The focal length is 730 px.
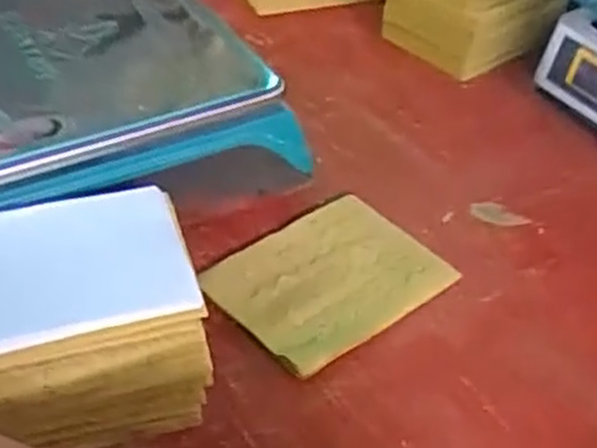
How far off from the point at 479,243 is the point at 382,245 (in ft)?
0.262

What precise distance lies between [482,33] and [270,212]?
314mm

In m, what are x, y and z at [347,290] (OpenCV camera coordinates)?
(0.036, 0.049, 0.530)

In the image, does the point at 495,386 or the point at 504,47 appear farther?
the point at 504,47

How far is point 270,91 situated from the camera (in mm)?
549

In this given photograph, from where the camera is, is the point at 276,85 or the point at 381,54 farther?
the point at 381,54

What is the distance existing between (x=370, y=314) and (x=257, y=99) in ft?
0.560

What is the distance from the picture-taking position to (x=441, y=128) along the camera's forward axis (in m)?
0.701

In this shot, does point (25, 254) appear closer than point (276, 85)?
Yes

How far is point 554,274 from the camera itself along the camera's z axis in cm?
54.1

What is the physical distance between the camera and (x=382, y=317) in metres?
0.513

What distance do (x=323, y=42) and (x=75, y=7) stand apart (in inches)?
10.45

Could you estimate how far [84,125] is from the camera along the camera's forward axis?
1.683ft

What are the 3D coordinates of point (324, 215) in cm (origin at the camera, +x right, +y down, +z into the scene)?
(2.3, -0.5, 59.8)

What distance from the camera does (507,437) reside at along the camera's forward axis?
434 millimetres

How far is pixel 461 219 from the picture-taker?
0.598 m

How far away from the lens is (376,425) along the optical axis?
0.443 metres

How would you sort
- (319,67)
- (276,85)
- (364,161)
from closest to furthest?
(276,85) < (364,161) < (319,67)

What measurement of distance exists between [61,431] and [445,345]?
24.9 cm

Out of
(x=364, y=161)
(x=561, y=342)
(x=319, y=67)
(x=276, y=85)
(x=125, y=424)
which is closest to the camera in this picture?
(x=125, y=424)

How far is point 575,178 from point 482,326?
199 mm

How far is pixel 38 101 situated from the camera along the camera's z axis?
55.3cm

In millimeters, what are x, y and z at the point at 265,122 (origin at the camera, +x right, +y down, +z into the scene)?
(-21, -70, 558)
